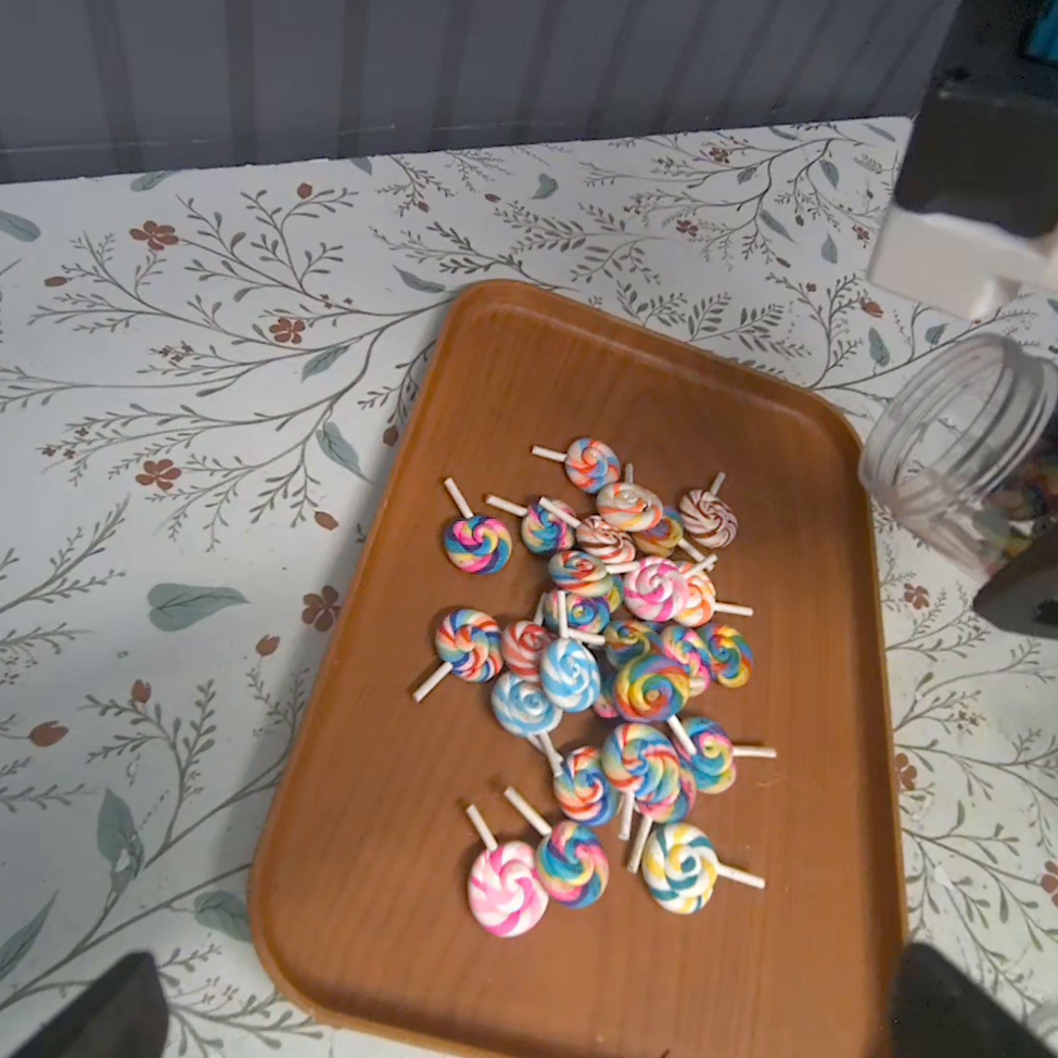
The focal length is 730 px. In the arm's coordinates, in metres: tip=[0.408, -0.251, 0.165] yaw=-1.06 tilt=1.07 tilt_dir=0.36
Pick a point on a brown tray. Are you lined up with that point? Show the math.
Brown tray: at (382, 970)
Going straight down, the gripper lands at: (395, 1035)
Gap right in the picture ≈ -0.005 m
Gap up in the picture ≈ 0.016 m
Picture right, in the arm's axes = (cos(yaw), sin(yaw)) = (cos(-1.06), sin(-1.06)) = (0.489, -0.872)
Picture up, in the arm's axes = (-sin(yaw), cos(yaw)) = (0.872, 0.489)
Move = gap right × picture right + gap up × picture up = -0.005 × (0.489, -0.872) + 0.016 × (0.872, 0.489) = (0.012, 0.012) m
New position = tip + move = (0.408, -0.251) + (0.012, 0.012) = (0.420, -0.239) m
Distance to move = √(0.012² + 0.012²) = 0.017 m
Lined up (within 0.02 m)? 0.017 < 0.02, so yes
